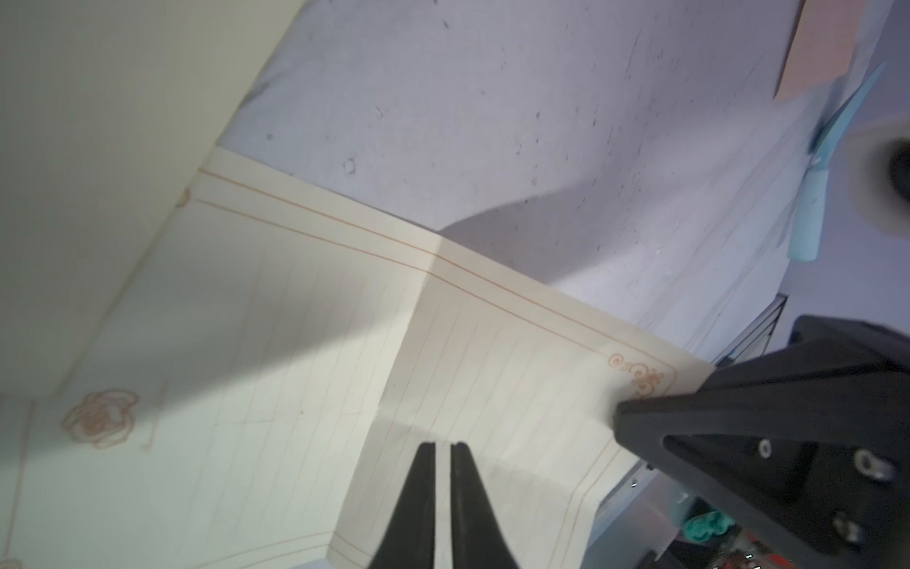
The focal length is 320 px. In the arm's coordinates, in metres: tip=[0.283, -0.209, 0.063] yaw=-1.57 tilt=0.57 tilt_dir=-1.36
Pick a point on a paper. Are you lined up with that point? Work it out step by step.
Paper: at (311, 338)
Going straight down, the gripper lands at: (389, 378)
Gap right in the picture ≈ -0.027 m
Gap up in the picture ≈ 0.026 m
Picture right, in the arm's axes = (cos(yaw), sin(yaw)) = (cos(-1.57), sin(-1.57)) = (0.001, -1.000)
Picture up, in the arm's axes = (-sin(yaw), cos(yaw)) = (1.000, 0.001)
Move = gap right · picture right + gap up · picture up = -0.027 · (0.001, -1.000) + 0.026 · (1.000, 0.001) = (0.026, 0.027) m
New position = tip + move = (0.283, -0.209) + (0.026, 0.027) = (0.309, -0.182) m
Distance to move = √(0.026² + 0.027²) = 0.037 m
Lined up (within 0.02 m)? 0.037 ≥ 0.02, so no
